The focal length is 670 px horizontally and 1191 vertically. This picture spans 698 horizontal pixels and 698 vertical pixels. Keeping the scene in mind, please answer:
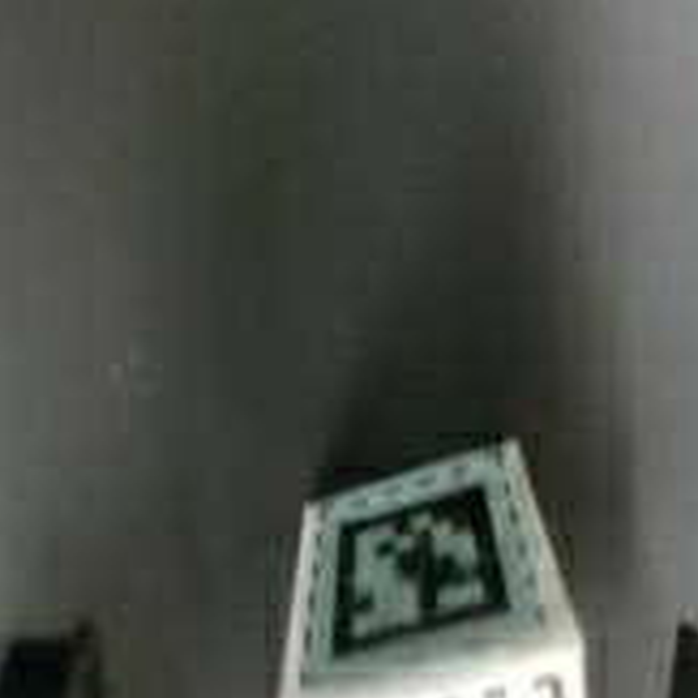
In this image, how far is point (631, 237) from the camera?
0.301 ft

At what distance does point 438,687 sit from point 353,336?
1.34 inches

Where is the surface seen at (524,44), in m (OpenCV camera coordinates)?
(0.023, -0.022, 0.089)

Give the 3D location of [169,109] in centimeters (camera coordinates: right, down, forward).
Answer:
(-2.4, -1.8, 9.1)

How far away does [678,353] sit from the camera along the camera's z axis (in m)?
0.094

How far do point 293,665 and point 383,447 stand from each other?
2.7 cm

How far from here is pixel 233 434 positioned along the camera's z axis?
98 millimetres

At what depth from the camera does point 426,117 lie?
0.297 feet

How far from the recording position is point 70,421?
98mm

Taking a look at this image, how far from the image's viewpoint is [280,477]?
98 millimetres

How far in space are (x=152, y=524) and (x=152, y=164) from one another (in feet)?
0.098

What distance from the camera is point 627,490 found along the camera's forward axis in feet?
0.318

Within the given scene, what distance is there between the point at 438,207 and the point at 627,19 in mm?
27

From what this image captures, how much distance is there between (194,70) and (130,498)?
1.44 inches

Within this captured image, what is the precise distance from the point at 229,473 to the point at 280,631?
0.016m

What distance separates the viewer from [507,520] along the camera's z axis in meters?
0.085

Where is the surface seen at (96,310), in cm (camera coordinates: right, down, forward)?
(-3.6, -0.3, 9.6)

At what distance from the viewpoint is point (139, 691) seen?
104mm
